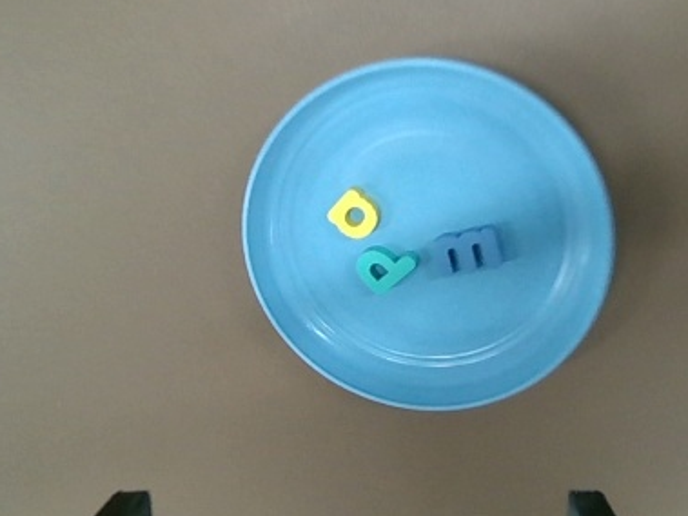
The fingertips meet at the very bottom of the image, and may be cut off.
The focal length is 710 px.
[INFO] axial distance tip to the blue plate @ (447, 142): 22 cm
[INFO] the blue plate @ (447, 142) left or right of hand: Right
